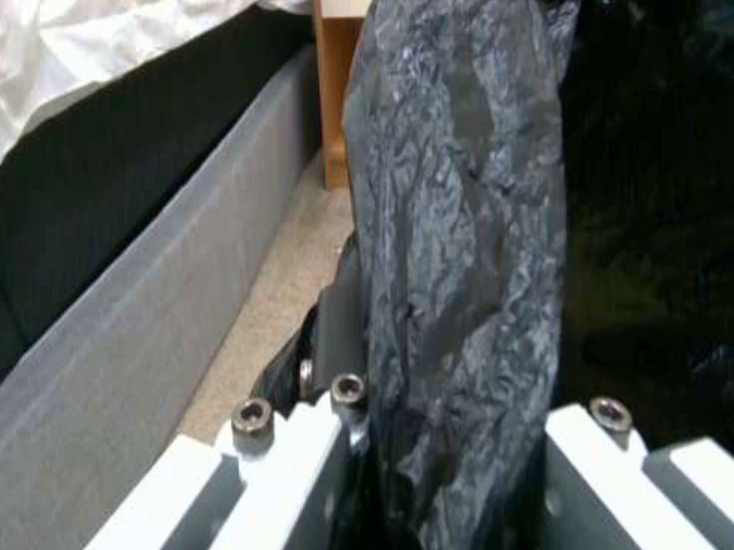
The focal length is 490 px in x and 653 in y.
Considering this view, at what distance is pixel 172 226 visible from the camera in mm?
608

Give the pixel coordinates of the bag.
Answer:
(460, 247)

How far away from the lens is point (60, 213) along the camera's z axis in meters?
0.461

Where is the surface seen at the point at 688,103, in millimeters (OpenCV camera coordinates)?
(107, -43, 165)

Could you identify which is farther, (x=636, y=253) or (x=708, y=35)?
(x=636, y=253)

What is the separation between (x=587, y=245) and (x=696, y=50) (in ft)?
0.203

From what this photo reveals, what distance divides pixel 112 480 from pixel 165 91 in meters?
0.361

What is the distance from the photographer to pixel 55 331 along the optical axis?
45.3 centimetres

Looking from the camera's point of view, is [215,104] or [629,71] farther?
[215,104]

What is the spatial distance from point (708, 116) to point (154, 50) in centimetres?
50.7

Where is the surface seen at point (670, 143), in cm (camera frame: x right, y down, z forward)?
(10.7, -3.5, 17.4)

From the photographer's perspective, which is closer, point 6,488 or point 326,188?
point 6,488

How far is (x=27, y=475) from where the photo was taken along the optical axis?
40.1 centimetres

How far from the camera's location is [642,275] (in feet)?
0.648

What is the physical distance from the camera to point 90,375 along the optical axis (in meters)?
0.466

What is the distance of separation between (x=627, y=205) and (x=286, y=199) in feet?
2.825

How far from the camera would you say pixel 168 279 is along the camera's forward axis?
1.911 feet

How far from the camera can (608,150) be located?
0.175 meters
